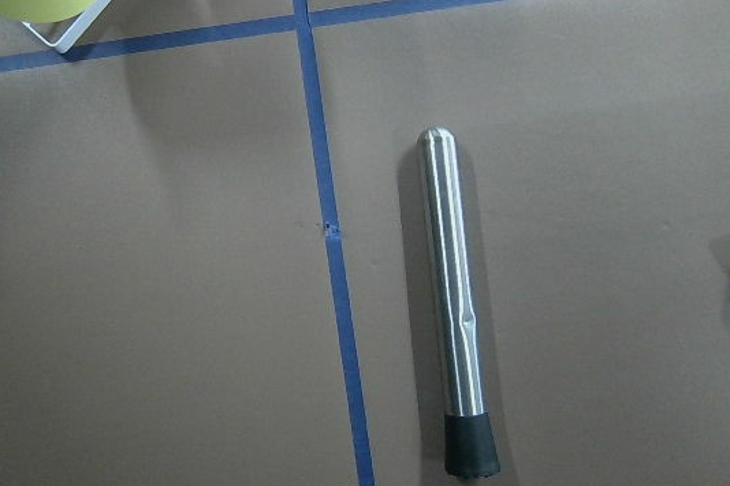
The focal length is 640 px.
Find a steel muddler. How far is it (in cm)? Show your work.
Pixel: (457, 303)
Opposite edges: (446, 130), (473, 478)
Apparent span = √((473 - 446)² + (478 - 130)²) = 349 px
Physical span ≈ 20.7 cm
Distance = focal length × physical span / apparent span = 640 × 20.7 / 349 = 38.0 cm
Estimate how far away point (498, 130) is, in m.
0.397
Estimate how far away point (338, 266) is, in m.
0.397
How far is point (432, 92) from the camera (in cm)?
39.9
